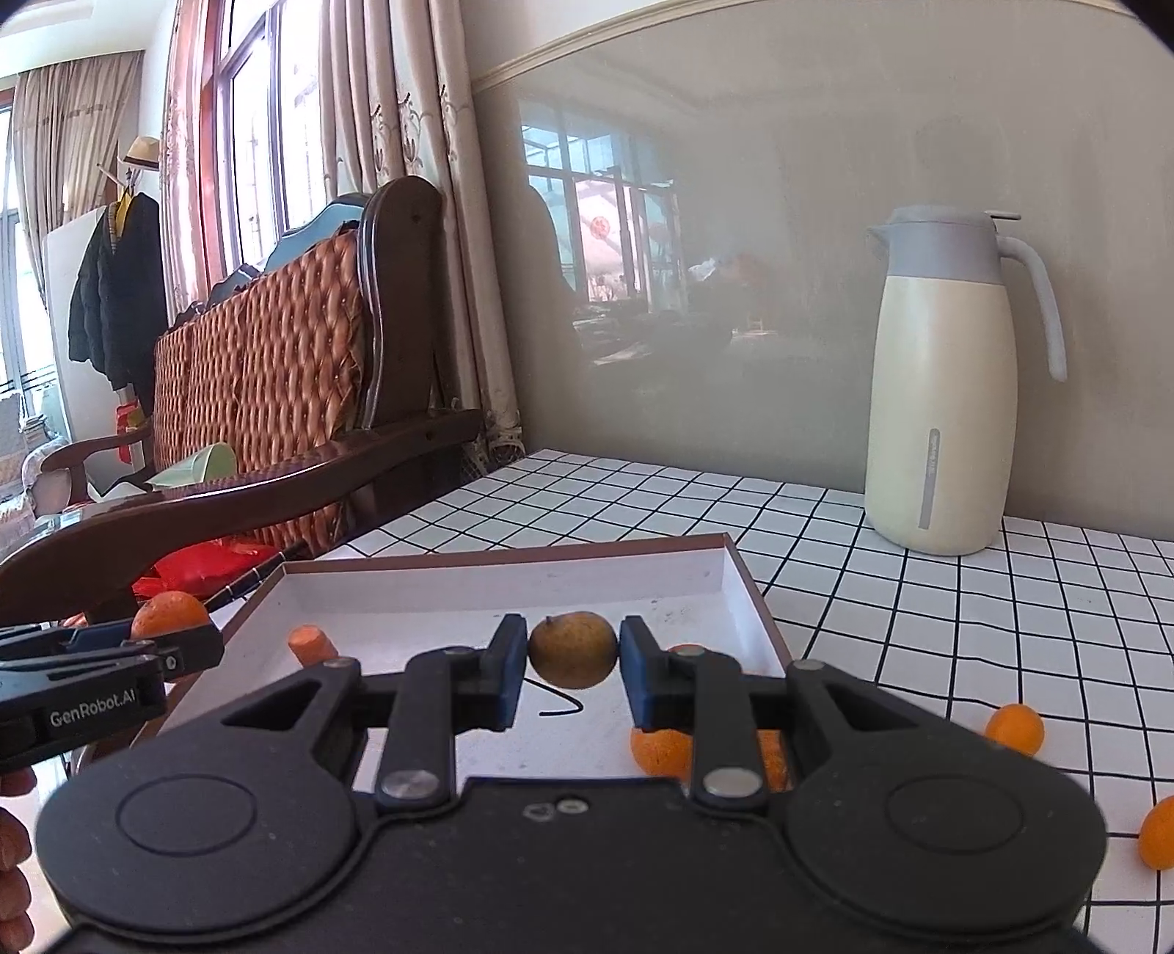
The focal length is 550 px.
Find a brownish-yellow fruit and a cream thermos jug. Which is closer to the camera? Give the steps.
Brownish-yellow fruit: pixel (572, 647), depth ≈ 12.9 cm
Cream thermos jug: pixel (943, 372), depth ≈ 32.5 cm
Comparison: 12.9 < 32.5
Closer: brownish-yellow fruit
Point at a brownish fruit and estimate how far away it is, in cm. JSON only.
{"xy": [173, 610], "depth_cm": 18.7}
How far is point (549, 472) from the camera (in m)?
0.649
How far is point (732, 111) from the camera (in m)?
0.456
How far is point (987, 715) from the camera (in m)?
0.215
